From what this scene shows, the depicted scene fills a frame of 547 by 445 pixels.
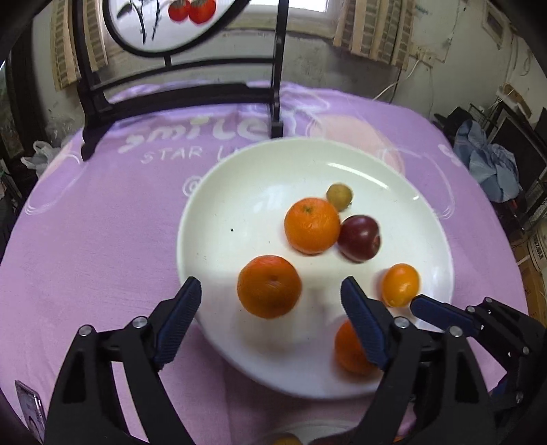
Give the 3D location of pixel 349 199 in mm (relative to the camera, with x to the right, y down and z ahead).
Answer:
(77, -26, 196)

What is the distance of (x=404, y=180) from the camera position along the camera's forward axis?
0.210 m

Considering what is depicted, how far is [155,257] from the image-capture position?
0.552ft

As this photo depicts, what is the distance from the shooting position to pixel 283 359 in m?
0.122

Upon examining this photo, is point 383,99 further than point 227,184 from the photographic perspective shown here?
Yes

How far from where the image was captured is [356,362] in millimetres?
105

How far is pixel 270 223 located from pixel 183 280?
0.314 feet

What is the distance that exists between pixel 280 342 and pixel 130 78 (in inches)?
16.04

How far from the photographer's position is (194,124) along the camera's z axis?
288 mm

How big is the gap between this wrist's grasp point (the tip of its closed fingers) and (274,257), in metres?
0.016

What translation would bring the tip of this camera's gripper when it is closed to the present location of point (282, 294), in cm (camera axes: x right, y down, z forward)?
(0.8, 0.8, -0.6)

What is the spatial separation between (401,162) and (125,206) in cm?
38.0

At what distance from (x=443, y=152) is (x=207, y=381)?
52.7 cm

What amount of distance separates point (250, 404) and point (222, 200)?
0.568 feet

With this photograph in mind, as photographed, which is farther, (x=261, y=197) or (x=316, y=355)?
(x=261, y=197)

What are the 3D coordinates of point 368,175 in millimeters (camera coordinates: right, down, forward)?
(117, -60, 230)

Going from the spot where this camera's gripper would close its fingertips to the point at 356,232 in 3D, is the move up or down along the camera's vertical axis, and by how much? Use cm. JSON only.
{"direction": "up", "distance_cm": 2.9}

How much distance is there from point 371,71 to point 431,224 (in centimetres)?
93.2

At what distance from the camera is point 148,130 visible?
10.99 inches

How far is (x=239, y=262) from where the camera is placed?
0.554 ft

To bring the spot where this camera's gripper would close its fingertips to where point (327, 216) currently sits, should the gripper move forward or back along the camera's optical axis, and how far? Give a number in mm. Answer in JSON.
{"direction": "forward", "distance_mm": 25}

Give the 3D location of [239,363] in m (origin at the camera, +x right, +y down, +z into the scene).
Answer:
(-0.018, 0.079, 0.101)

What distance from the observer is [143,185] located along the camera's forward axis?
212 millimetres

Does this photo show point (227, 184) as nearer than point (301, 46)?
Yes

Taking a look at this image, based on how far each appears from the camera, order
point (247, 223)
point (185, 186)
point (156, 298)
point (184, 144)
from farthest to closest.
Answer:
point (184, 144) → point (185, 186) → point (247, 223) → point (156, 298)

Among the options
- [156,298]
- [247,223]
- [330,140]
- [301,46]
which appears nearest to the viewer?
[156,298]

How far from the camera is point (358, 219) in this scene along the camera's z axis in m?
0.160
